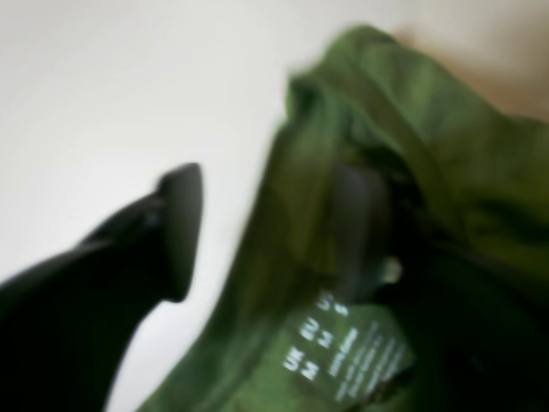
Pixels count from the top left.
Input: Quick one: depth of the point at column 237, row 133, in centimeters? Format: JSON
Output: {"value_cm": 16.2}
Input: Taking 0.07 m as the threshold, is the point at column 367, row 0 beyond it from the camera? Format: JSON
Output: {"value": true}
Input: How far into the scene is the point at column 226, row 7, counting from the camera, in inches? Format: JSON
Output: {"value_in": 6.3}
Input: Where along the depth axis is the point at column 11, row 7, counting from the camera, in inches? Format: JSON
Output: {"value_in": 6.3}
